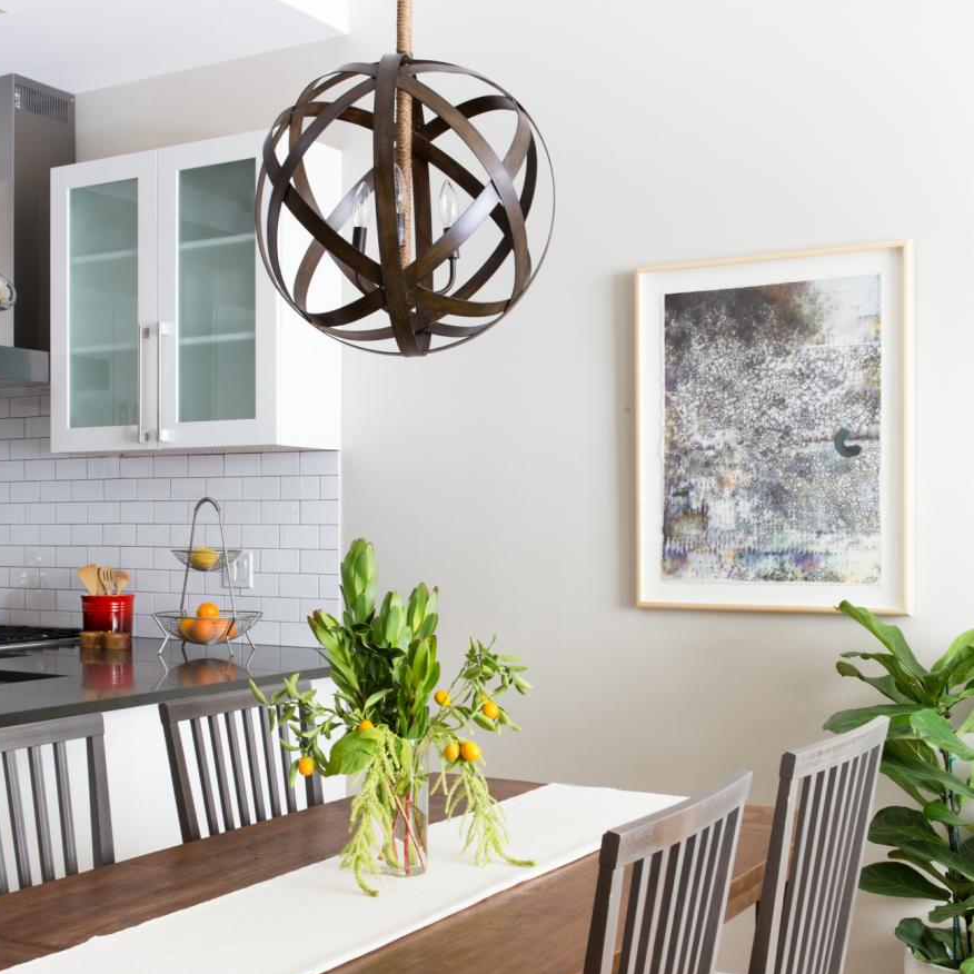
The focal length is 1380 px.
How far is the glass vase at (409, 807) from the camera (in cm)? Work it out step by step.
Edge pixels: (421, 751), (419, 875)
Actual span ≈ 18.7 cm
Span in pixels = √((421 − 419)² + (875 − 751)²) = 124 px
Depth = focal length × actual span ÷ span in pixels = 1380 × 18.7 ÷ 124 = 208.1 cm
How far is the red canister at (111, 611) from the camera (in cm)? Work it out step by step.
Edge pixels: (82, 613), (133, 613)
Actual span ≈ 15.6 cm
Span in pixels = 133 − 82 = 51 px
Depth = focal length × actual span ÷ span in pixels = 1380 × 15.6 ÷ 51 = 422.1 cm
